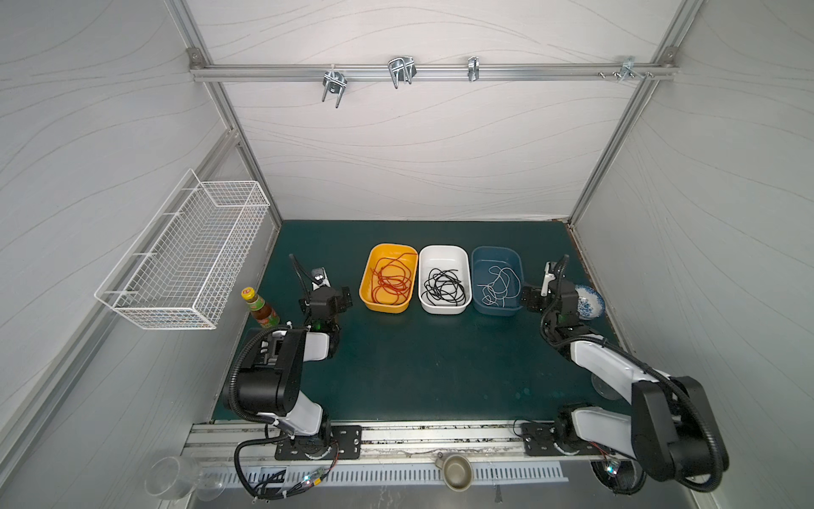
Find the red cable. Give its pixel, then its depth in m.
(392, 280), 1.056 m
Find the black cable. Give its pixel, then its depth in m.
(441, 285), 1.024 m
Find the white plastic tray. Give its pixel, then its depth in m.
(445, 271), 1.067 m
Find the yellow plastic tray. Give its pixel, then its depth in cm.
(388, 277), 105.7 cm
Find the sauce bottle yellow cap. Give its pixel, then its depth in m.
(262, 313), 0.856 m
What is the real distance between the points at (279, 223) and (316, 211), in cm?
16.1
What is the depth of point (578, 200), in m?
1.201
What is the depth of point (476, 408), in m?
0.798
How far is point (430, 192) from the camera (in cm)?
116.6
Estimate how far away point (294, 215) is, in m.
1.241
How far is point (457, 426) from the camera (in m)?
0.785
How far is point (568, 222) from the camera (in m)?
1.273
